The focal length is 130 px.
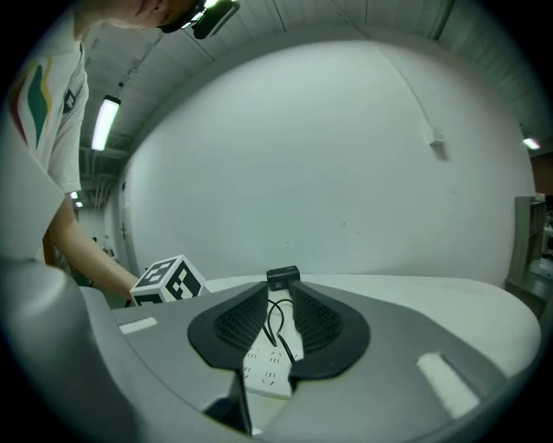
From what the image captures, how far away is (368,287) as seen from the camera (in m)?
0.378

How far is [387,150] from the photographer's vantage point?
1.373ft

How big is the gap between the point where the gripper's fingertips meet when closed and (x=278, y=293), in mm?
384

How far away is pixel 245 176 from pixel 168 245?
89.1 centimetres

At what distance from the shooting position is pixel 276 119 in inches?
21.81

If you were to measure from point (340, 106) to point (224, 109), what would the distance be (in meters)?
0.676

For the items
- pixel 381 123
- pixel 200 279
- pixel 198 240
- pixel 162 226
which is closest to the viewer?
pixel 200 279

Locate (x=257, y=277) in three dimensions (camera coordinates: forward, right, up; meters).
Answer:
(0.559, -0.096, -0.264)

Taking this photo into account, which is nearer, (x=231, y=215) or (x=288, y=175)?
(x=288, y=175)

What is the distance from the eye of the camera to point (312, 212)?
53.6 cm

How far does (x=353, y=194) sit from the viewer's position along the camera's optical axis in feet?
1.576

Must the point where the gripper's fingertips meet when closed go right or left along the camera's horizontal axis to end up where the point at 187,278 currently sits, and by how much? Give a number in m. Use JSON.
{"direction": "left", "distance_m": 0.119}

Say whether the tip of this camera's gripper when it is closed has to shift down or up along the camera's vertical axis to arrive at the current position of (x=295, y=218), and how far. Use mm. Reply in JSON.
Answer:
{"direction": "up", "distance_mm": 56}

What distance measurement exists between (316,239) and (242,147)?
1.907ft

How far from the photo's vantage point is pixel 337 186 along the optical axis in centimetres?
49.8

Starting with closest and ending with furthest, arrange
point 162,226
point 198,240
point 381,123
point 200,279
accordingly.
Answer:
point 200,279
point 381,123
point 198,240
point 162,226

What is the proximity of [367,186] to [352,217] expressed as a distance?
14.4cm

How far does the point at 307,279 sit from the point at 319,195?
351 millimetres

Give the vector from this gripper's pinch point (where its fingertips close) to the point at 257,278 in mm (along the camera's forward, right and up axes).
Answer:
(447, -84, -213)

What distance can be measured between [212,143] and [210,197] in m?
0.338

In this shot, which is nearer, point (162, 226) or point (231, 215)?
point (231, 215)

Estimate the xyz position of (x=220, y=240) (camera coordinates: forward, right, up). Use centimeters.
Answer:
(68.9, -32.1, -12.2)

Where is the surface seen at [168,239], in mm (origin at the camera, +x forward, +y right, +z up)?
(862, -888, -163)

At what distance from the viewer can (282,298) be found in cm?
39.4

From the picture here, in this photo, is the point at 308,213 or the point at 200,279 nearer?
the point at 200,279

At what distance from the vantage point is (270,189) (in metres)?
0.583

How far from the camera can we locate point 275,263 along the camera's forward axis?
599mm
